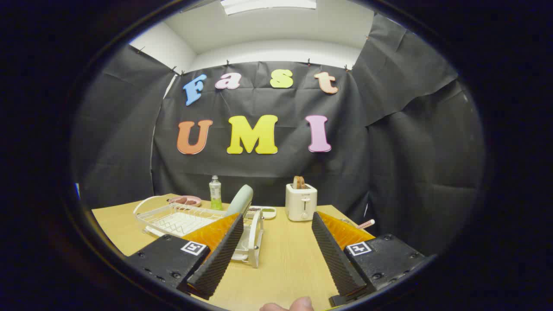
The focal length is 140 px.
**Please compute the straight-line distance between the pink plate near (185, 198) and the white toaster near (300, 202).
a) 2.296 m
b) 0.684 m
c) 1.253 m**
b

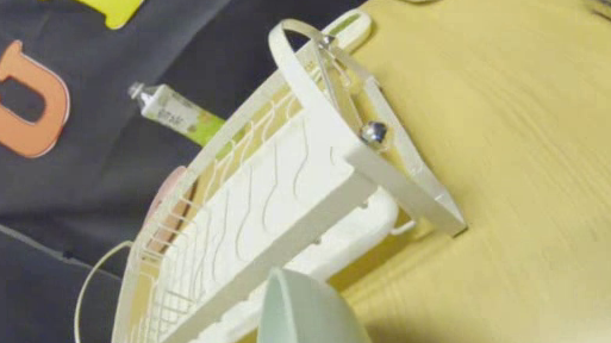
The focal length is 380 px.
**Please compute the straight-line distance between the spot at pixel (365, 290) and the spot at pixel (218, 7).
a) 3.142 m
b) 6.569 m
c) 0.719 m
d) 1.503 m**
c

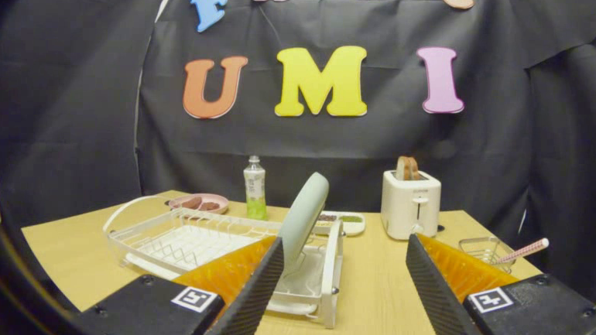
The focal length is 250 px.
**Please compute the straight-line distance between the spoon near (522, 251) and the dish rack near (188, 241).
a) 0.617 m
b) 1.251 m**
a

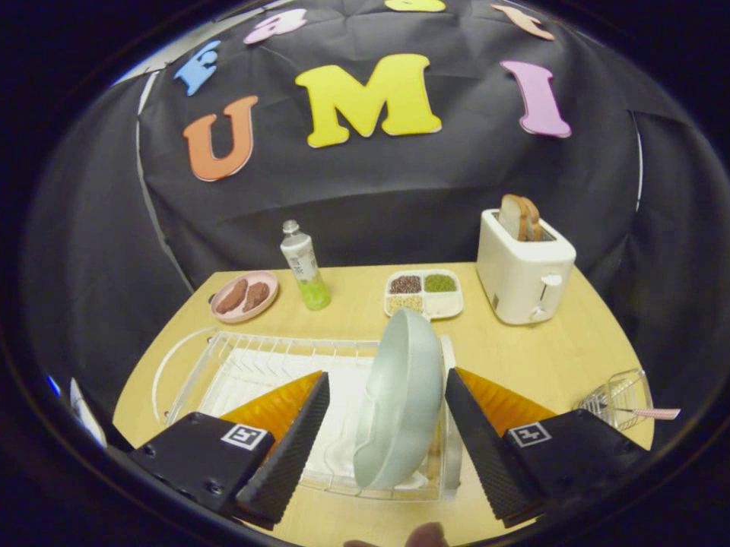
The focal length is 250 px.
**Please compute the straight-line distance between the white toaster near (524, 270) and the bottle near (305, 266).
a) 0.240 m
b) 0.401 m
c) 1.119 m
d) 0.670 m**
b

